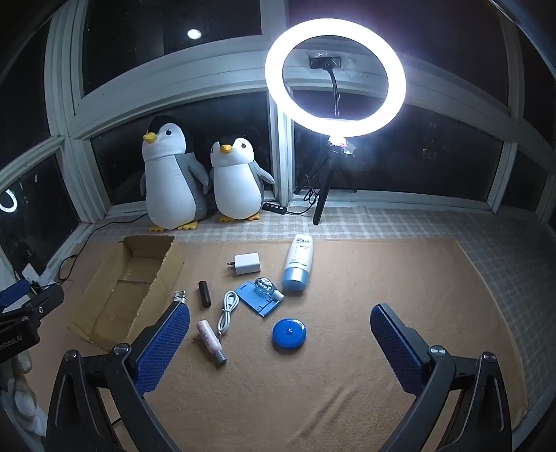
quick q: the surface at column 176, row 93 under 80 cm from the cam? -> Yes
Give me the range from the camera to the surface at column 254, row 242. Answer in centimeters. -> 47.4 cm from the camera.
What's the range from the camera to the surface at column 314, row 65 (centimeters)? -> 33.4 cm from the camera.
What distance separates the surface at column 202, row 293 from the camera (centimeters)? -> Maybe 35.3 cm.
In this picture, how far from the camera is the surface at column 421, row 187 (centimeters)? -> About 58.9 cm.
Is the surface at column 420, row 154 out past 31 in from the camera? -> No
